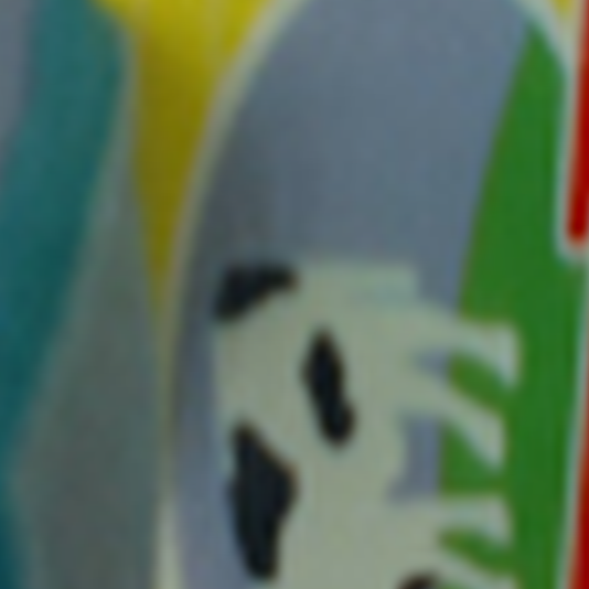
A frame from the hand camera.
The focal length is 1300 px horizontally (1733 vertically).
Query: Estimate depth: the yellow butter block at (476, 294).
Result: 7.9 cm
Query: If I'm looking through this camera, how far away is the point at (423, 337)?
Result: 8.0 cm
Query: Tell me the distance between the yellow butter block at (476, 294) and the point at (358, 198).
Result: 0.9 cm
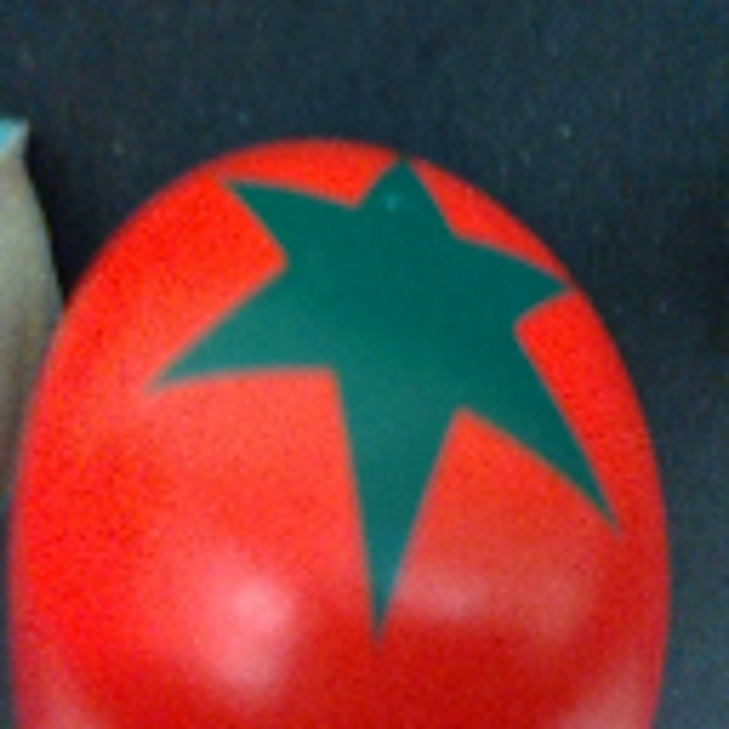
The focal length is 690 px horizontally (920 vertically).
Query: Estimate depth: the tomato at (338, 458).
Result: 3.4 cm
Query: If I'm looking through this camera, how far away is the point at (635, 185)?
Result: 6.4 cm
Query: Tell me the distance between the point at (475, 133) and the tomato at (338, 458).
Result: 3.6 cm
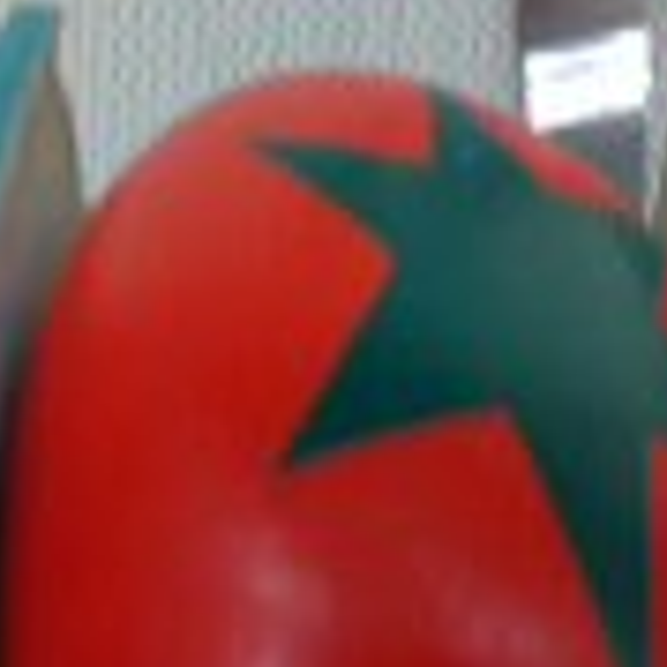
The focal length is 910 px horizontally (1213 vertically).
Query: Estimate depth: the point at (251, 266).
Result: 5.9 cm
Query: If I'm looking through this camera, how far away is the red tomato at (303, 490)?
Result: 5.4 cm
Query: Tell me the distance between the red tomato at (303, 490) and the point at (138, 340).
Result: 1.4 cm
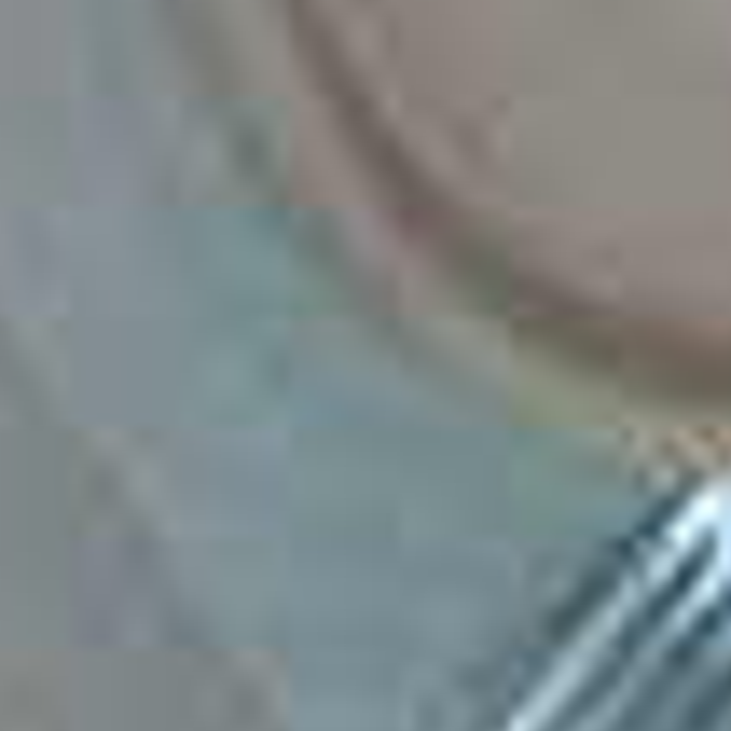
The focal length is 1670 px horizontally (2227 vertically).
Query: Estimate depth: the orange-handled fork at (668, 710).
Result: 24.2 cm
Query: If I'm looking through this camera, how far away is the point at (351, 613)?
Result: 23.8 cm
Query: Tell me the distance between the orange-handled fork at (668, 710) and the point at (48, 324).
Result: 9.7 cm
